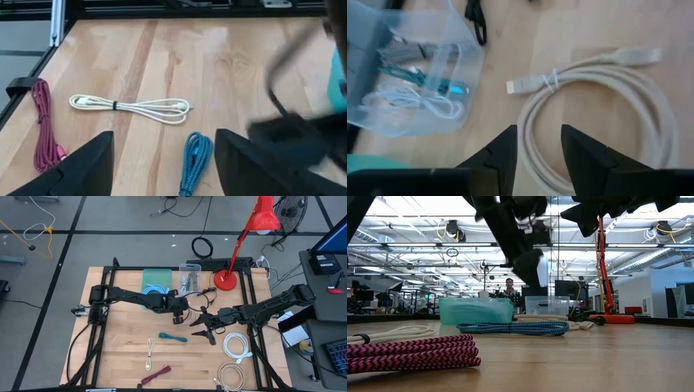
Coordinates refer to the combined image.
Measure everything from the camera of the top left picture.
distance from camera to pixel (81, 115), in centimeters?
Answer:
40.3 centimeters.
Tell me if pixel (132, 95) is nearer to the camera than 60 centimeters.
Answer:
Yes.
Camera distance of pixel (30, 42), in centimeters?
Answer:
223.0 centimeters.
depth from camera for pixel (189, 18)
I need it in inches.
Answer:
23.9 inches.
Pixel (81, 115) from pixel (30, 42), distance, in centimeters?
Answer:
215.9 centimeters.
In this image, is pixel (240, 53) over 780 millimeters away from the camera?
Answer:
No.
